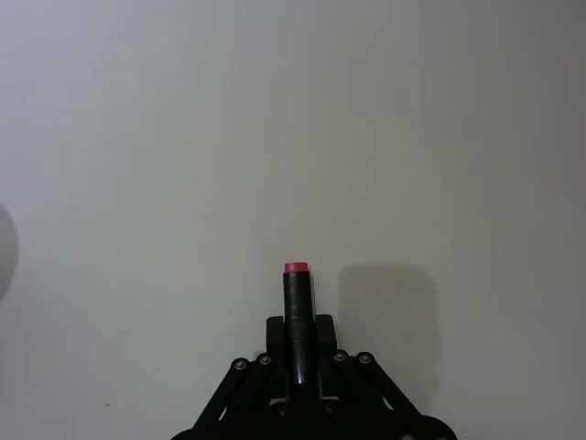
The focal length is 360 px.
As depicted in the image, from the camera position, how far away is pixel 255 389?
12.7 centimetres

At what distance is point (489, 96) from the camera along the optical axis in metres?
0.227

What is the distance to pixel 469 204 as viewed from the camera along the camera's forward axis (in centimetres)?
20.9

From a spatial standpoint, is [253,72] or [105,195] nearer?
[105,195]

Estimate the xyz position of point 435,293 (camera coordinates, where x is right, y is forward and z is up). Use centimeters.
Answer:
(7.9, 19.6, -4.0)

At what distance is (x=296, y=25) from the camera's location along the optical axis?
23.8 centimetres

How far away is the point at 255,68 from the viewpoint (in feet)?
0.746

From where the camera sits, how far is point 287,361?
5.79 inches

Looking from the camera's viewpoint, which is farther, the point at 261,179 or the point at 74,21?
the point at 74,21

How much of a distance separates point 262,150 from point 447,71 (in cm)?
13.1

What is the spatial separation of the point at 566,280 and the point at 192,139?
22.9 centimetres

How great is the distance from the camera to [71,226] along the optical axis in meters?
0.196

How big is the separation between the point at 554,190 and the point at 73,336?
0.282 meters

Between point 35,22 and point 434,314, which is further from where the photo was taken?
point 35,22

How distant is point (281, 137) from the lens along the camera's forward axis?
21.4cm

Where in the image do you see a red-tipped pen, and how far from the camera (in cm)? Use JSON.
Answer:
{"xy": [298, 293], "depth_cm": 15.5}

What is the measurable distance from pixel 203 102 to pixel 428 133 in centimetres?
13.8

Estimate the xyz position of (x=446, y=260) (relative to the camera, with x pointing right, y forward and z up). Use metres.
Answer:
(0.086, 0.201, -0.023)
